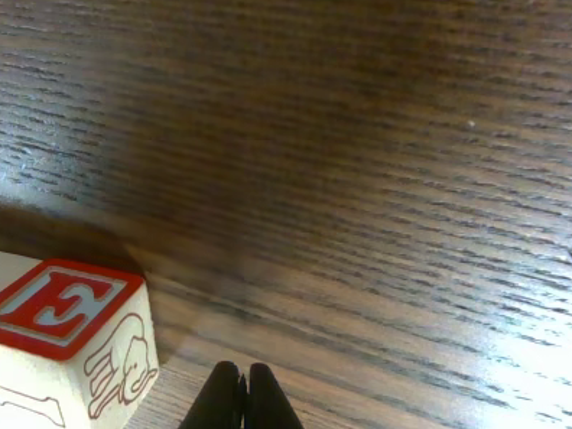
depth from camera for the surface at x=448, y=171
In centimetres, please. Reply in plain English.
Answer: The z-distance from the camera to the surface at x=448, y=171 is 8.1 centimetres.
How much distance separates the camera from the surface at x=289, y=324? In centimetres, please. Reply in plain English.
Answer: From where the picture was taken, the surface at x=289, y=324 is about 10.4 centimetres away.
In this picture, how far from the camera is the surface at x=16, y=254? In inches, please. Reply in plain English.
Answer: The camera is separated from the surface at x=16, y=254 by 4.7 inches.
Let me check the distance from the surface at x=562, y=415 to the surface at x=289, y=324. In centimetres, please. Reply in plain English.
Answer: In the real scene, the surface at x=562, y=415 and the surface at x=289, y=324 are separated by 5.5 centimetres, point to point.
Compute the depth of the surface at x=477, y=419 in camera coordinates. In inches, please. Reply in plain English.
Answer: The surface at x=477, y=419 sits 4.0 inches from the camera.
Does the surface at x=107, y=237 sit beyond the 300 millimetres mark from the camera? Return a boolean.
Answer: False
